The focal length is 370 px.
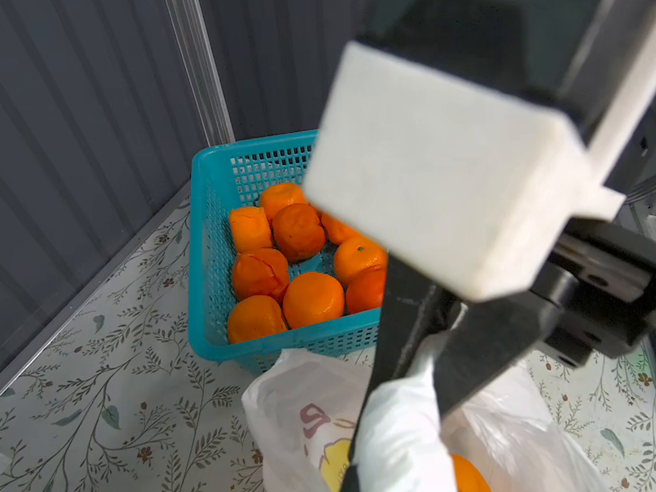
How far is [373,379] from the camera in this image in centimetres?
11.2

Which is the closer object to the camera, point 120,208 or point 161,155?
point 120,208

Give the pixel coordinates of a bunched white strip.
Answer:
(406, 460)

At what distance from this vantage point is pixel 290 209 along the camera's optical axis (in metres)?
0.510

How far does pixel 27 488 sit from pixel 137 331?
170 millimetres

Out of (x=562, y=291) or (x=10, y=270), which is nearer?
(x=562, y=291)

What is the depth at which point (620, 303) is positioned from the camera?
9.3cm

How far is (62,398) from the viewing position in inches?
16.48

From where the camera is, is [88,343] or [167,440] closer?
[167,440]

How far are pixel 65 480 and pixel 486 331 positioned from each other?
43.4 cm

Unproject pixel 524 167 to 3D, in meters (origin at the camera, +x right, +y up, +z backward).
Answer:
(0.025, 0.009, -0.045)

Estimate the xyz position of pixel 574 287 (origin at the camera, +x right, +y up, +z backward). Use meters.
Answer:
(0.070, -0.011, -0.097)

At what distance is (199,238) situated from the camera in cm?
43.0

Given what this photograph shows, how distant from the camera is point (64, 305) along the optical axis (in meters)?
0.534

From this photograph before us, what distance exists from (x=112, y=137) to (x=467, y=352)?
1.999ft

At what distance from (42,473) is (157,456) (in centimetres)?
10.5

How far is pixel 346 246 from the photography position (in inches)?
18.96

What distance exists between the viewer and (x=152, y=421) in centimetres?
39.2
